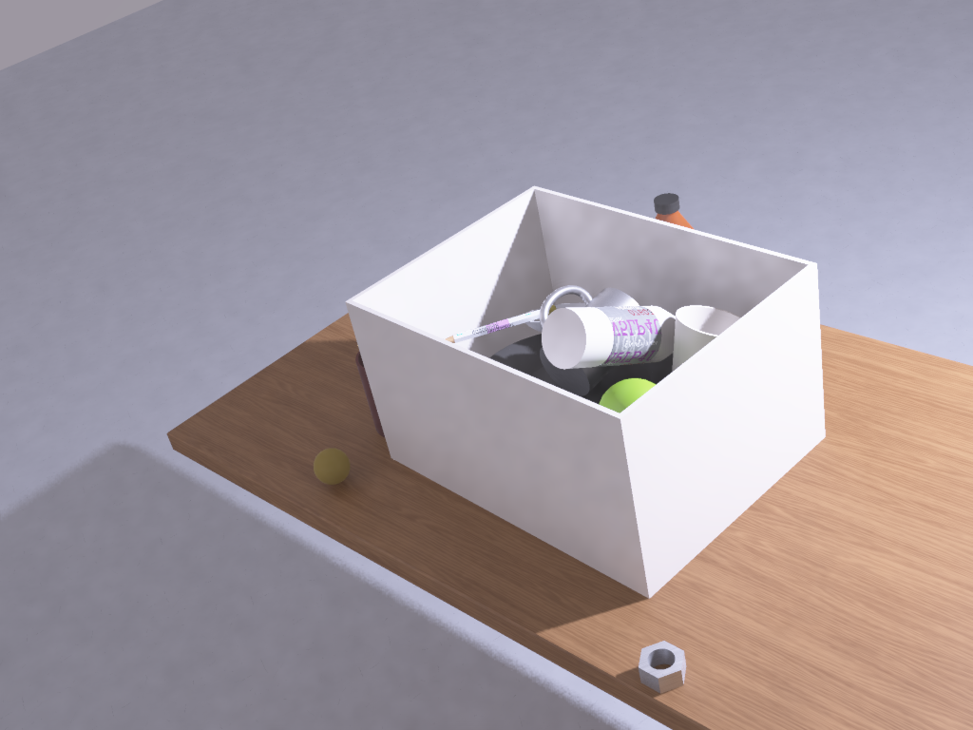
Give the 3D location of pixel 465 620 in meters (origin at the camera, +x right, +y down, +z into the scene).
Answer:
(-0.037, 0.439, 2.118)

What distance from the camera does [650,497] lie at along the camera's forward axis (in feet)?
3.76

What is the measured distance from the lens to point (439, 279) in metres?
1.43

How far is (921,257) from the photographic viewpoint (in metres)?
2.80

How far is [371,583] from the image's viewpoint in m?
2.24

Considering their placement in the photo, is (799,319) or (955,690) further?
(799,319)

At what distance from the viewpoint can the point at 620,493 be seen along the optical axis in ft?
3.73

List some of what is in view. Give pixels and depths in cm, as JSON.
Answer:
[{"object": "nut", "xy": [664, 676], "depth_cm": 108.8}, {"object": "bottle", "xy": [607, 336], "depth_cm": 120.3}]

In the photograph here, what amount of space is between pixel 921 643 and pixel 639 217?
546 millimetres

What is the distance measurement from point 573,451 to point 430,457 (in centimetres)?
27.1

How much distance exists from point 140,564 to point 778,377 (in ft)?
5.15

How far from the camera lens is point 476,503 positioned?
4.471 ft

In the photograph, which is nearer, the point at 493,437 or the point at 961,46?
the point at 493,437

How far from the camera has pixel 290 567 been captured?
2319mm

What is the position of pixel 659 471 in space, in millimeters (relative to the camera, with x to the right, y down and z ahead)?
(161, 99, 1144)

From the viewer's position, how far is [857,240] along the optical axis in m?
2.91

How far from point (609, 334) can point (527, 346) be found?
0.24 metres
